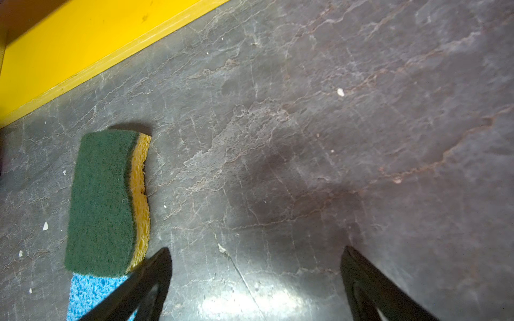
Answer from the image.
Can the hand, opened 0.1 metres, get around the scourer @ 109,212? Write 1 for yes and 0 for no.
1
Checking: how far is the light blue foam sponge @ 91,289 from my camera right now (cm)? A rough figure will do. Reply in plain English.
The light blue foam sponge @ 91,289 has a depth from the camera of 15 centimetres.
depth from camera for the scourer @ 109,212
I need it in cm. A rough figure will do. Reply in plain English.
Looking through the camera, the scourer @ 109,212 is about 15 centimetres away.
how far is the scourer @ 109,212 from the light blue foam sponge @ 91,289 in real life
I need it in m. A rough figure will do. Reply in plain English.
The light blue foam sponge @ 91,289 and the scourer @ 109,212 are 0.06 metres apart.
